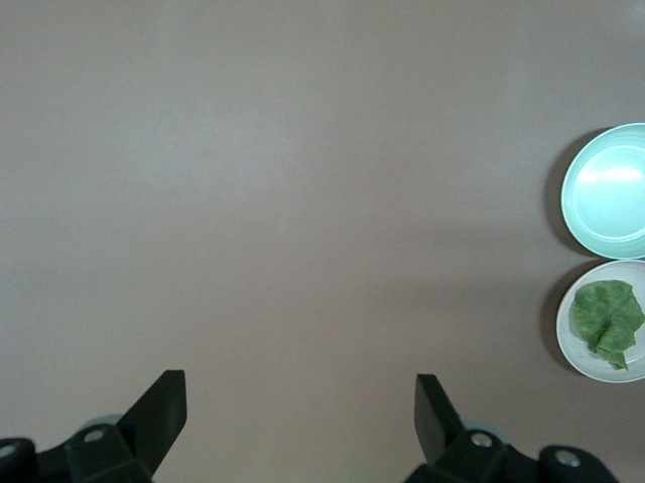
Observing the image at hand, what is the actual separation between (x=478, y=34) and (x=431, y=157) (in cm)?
18.6

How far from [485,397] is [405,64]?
0.55 metres

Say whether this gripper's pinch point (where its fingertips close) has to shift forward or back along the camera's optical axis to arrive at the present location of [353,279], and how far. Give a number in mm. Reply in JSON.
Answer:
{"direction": "forward", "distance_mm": 465}

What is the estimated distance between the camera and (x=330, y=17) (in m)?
0.57

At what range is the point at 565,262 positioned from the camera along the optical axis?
0.61m

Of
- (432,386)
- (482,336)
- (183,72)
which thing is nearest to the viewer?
(432,386)

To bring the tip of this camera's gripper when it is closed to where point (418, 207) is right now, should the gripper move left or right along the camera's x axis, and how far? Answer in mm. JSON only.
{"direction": "right", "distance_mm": 155}

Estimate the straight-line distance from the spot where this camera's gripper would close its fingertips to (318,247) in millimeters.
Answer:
463

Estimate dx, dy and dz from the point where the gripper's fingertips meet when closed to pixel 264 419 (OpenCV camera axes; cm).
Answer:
(-9.5, 23.8, 50.8)

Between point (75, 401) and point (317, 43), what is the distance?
2.393ft

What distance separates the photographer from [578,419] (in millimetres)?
647

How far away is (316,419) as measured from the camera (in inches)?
26.29

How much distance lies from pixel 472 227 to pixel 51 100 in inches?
27.09

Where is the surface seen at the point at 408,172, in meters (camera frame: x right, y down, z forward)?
(0.128, -0.113, 0.600)

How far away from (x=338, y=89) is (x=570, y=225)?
0.40 metres

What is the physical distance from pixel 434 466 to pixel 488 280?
1.901 ft

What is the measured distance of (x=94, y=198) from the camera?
24.72 inches

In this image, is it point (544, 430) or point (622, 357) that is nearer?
point (622, 357)

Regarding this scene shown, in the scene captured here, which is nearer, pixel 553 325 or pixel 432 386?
pixel 432 386

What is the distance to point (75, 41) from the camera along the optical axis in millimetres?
592

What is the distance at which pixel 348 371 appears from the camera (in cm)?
65.2

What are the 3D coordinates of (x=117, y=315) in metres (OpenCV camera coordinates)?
(-0.352, 0.118, 0.656)

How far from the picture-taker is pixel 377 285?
62.9 cm

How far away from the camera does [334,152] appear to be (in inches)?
23.66

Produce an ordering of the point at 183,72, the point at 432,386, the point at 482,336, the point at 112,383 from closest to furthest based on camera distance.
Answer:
the point at 432,386 < the point at 183,72 < the point at 482,336 < the point at 112,383

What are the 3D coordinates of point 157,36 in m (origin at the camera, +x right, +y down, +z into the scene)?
(-0.254, -0.317, 0.586)

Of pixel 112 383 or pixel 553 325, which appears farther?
pixel 112 383
